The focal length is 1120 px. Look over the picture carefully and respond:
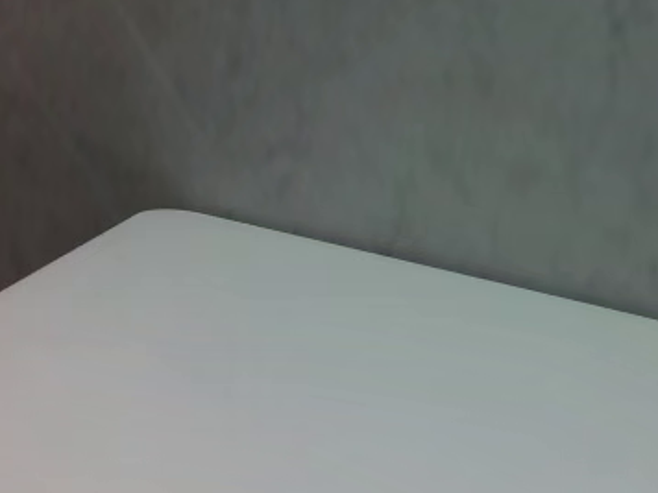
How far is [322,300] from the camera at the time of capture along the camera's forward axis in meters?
0.555

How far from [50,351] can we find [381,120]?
22.3cm

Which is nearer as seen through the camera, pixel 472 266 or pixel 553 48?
pixel 553 48

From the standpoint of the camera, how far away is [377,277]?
0.592 meters

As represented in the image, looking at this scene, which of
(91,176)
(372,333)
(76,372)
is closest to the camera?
(76,372)

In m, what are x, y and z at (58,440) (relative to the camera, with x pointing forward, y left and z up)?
(0.404, 0.093, -0.067)

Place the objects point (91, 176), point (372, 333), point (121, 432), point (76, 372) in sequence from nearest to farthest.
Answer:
1. point (121, 432)
2. point (76, 372)
3. point (372, 333)
4. point (91, 176)

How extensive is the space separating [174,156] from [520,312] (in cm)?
21.6

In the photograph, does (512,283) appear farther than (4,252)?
No

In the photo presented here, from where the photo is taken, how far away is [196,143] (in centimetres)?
63.7

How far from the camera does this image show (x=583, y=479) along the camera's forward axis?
0.427 meters

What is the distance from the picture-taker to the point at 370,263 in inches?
24.00

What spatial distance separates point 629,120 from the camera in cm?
56.7

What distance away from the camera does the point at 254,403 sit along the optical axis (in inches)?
17.66

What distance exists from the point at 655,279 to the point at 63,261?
0.303 meters

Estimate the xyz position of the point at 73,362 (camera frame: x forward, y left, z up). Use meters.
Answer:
(0.460, 0.101, -0.046)

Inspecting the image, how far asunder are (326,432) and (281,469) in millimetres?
34

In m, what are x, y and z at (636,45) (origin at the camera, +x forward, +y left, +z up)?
(0.554, -0.155, 0.102)

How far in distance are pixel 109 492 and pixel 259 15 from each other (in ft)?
1.000

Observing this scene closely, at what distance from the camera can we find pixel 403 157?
23.88 inches

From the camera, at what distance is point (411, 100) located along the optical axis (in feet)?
1.952

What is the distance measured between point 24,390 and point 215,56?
0.247 m

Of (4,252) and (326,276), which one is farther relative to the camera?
(4,252)
